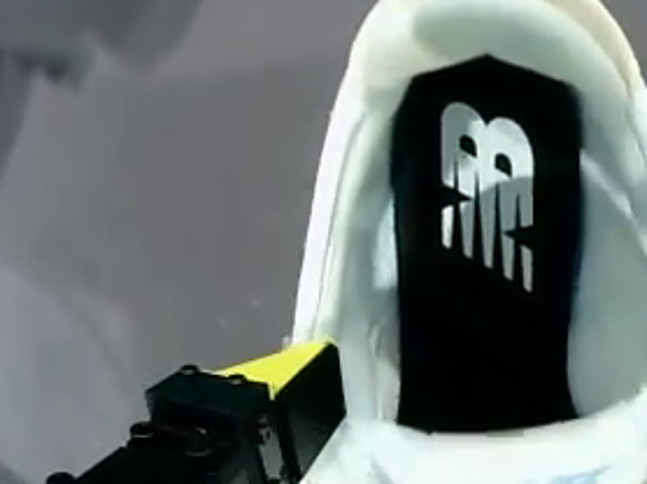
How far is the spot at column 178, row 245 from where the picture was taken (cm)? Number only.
23.3
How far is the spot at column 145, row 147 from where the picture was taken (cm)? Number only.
23.2
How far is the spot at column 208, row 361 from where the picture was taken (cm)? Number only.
23.8
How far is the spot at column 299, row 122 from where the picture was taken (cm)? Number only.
20.4
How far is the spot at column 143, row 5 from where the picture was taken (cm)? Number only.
22.4
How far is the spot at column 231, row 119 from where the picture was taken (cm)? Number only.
21.4
